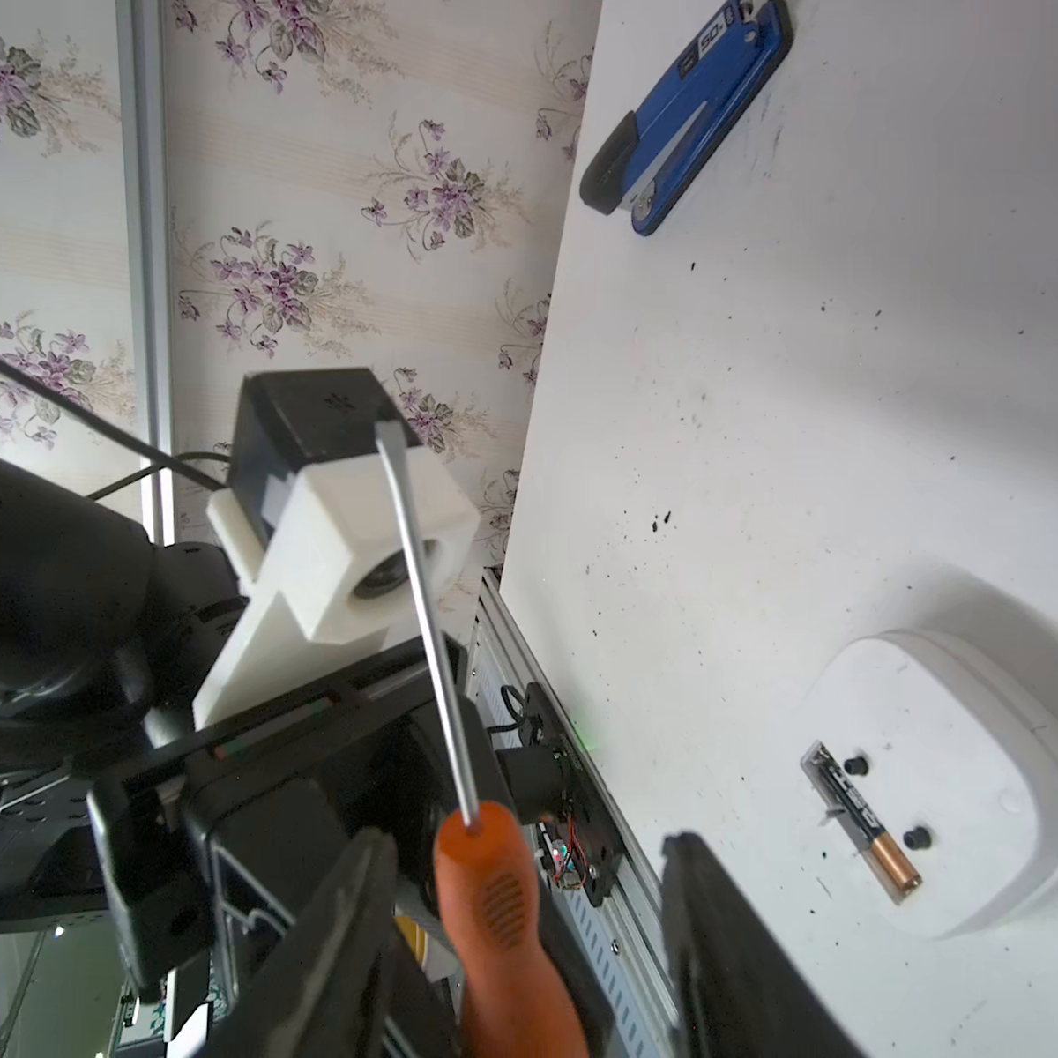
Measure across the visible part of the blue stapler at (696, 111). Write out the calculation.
True size ≈ 5.4 cm
Edges: (657, 81), (727, 134)
Size in pixels = √((727 − 657)² + (134 − 81)²) = 88 px
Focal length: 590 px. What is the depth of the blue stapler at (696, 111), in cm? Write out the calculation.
Distance = focal length × true size / size in pixels = 590 × 5.4 / 88 = 36.2 cm
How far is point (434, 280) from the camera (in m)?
0.65
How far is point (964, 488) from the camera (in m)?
0.24
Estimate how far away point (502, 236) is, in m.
0.66
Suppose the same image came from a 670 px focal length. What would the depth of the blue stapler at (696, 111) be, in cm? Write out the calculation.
Distance = focal length × true size / size in pixels = 670 × 5.4 / 88 = 41.1 cm
